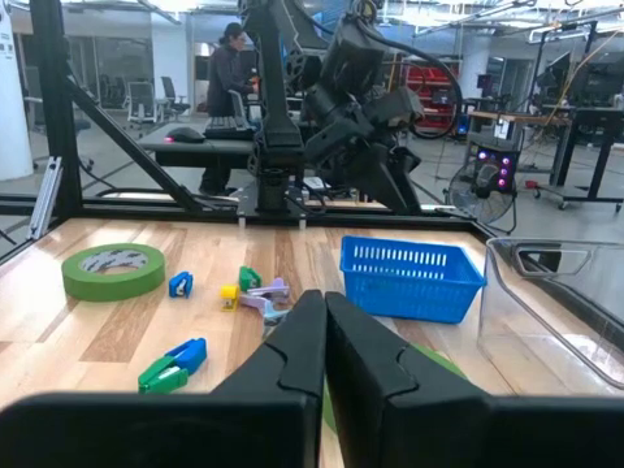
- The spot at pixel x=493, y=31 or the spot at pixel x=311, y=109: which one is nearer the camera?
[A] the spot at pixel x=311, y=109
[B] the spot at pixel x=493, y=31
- A
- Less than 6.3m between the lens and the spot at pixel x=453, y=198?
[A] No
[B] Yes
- B
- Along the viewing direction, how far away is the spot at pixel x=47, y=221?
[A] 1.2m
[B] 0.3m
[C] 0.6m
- C
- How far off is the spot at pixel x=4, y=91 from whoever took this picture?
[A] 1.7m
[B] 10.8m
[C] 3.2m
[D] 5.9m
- C
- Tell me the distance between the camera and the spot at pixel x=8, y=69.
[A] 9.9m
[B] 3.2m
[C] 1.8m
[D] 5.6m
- B
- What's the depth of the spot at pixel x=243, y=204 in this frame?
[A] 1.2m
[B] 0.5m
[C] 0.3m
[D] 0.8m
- D
